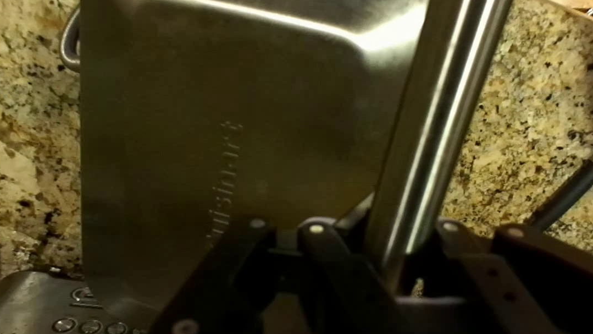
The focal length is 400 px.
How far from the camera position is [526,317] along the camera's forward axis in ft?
0.252

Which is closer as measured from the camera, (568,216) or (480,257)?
(480,257)

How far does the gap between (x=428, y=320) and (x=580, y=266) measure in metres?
0.048

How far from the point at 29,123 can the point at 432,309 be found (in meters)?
0.447

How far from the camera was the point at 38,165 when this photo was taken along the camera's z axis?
43.1cm

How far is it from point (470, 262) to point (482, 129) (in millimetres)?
414

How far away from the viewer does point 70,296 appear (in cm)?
43.2

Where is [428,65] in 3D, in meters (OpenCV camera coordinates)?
(0.036, -0.028, 0.109)

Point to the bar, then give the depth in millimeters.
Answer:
(447, 100), 108 millimeters

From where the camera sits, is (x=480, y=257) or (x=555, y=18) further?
(x=555, y=18)

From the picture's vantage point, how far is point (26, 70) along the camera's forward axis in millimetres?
398

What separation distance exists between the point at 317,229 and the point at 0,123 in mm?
421

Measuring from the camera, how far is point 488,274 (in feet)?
0.307

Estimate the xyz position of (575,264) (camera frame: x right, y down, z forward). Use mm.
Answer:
(74, 26, 103)

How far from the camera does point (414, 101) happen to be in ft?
0.370

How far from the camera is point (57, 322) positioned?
1.297 ft

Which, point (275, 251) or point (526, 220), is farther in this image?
point (526, 220)

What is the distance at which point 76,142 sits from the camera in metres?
0.427
